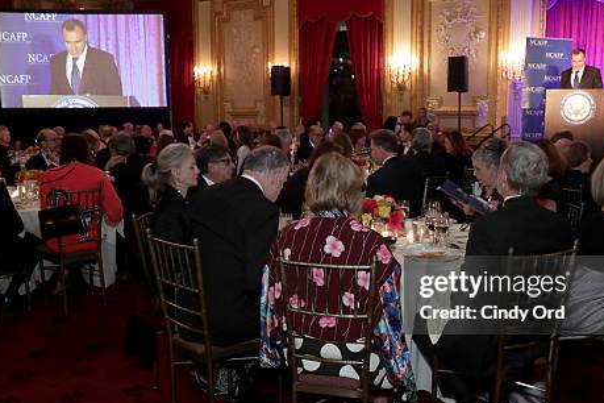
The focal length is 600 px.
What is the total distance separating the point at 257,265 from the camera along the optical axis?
9.68ft

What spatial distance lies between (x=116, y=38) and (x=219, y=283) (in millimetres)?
11058

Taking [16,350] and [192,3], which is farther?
[192,3]

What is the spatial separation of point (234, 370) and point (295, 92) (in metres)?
9.46

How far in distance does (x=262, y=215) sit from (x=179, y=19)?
39.1ft

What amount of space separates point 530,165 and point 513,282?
1.93 ft

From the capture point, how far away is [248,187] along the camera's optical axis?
3012 millimetres

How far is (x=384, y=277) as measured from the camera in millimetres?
2503

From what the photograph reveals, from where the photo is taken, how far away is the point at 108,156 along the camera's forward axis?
699cm

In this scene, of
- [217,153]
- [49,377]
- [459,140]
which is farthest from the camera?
[459,140]

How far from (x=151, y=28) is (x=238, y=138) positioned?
6790 millimetres

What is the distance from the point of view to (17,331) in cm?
465

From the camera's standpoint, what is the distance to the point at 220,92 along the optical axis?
13506mm

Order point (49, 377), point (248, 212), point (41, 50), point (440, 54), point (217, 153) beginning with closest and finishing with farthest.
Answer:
point (248, 212), point (49, 377), point (217, 153), point (440, 54), point (41, 50)

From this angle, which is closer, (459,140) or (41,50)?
(459,140)

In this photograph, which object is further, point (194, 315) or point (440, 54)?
point (440, 54)

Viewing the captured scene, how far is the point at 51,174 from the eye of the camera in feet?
16.4

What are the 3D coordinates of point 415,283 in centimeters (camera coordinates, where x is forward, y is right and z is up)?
(326, 62, -45)

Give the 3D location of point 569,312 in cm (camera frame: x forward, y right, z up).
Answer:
(318, 144, -60)

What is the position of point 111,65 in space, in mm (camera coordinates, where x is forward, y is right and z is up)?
(12843, -3992, 2856)

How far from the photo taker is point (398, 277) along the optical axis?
261cm

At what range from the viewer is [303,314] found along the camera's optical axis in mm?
2541

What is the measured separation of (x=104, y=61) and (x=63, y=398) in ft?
34.3
